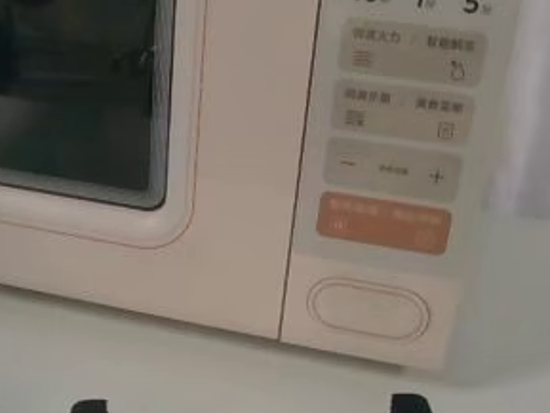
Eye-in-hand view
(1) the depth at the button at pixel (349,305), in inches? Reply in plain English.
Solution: The estimated depth of the button at pixel (349,305) from the camera is 14.1 in.
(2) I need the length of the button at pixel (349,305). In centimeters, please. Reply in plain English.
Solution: The physical length of the button at pixel (349,305) comes to roughly 5.7 cm.
